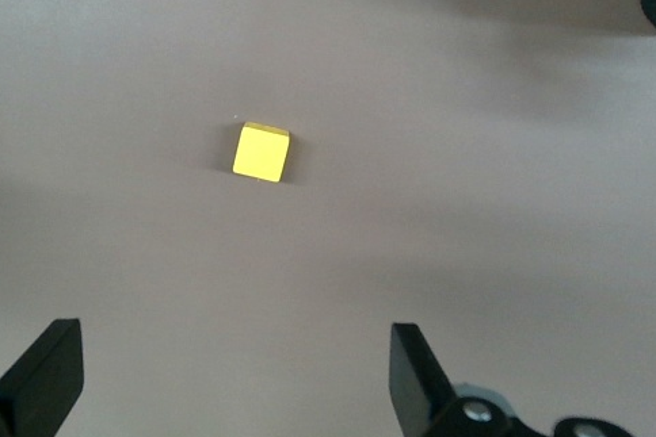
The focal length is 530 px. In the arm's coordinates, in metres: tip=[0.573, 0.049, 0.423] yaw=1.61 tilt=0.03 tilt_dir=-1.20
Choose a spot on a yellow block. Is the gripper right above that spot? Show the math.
Yellow block: pixel (262, 150)
Going straight down, the gripper lands at: (271, 157)
Gap right in the image ≈ -0.010 m
Gap up in the image ≈ 0.007 m
Image right, in the arm's axes = (cos(yaw), sin(yaw)) = (cos(1.61), sin(1.61)) = (-0.039, 0.999)
Image up, in the arm's axes = (-sin(yaw), cos(yaw)) = (-0.999, -0.039)
Move = gap right × image right + gap up × image up = -0.010 × (-0.039, 0.999) + 0.007 × (-0.999, -0.039) = (-0.007, -0.010) m
New position = tip + move = (0.573, 0.049) + (-0.007, -0.010) = (0.566, 0.039) m
Length of the move = √((-0.007)² + (-0.010)²) = 0.012 m
Lined up (within 0.02 m)? 0.012 < 0.02, so yes
